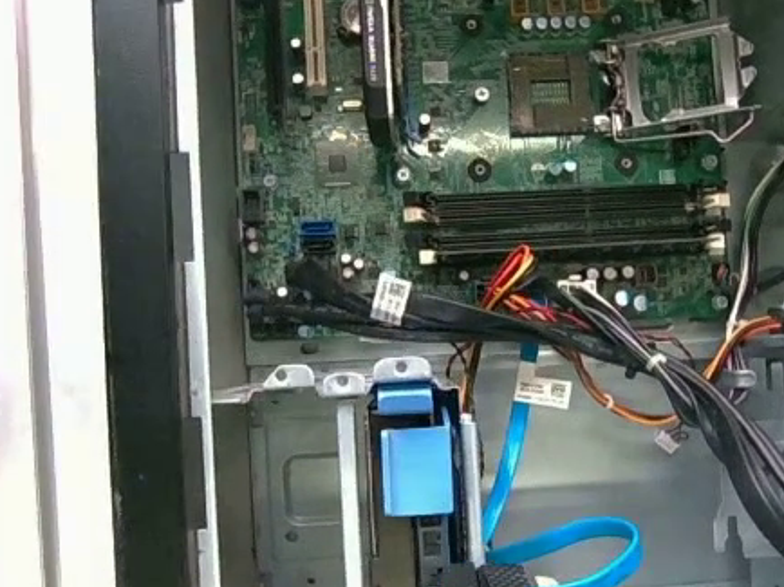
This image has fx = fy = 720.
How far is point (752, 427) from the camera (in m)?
0.283
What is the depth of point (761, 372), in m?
0.333
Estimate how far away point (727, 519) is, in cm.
31.8
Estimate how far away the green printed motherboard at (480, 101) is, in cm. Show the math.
Real span: about 24.0 cm
Edges: (239, 101), (714, 101)
Span in pixels = 714 - 239 = 475 px
Depth = focal length * real span / span in pixels = 720 * 24.0 / 475 = 36.4 cm
